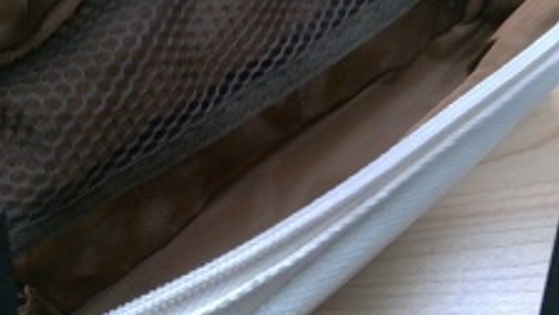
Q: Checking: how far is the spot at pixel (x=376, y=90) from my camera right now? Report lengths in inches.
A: approximately 8.1 in
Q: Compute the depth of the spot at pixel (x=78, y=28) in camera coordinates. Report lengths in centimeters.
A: approximately 12.9 cm
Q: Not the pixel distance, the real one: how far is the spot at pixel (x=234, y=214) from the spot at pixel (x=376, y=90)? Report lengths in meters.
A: approximately 0.072 m
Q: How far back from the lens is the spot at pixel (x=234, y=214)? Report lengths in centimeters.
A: approximately 18.1 cm
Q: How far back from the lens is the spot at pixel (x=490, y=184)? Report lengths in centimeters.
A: approximately 20.0 cm
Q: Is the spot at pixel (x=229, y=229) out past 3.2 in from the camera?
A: yes
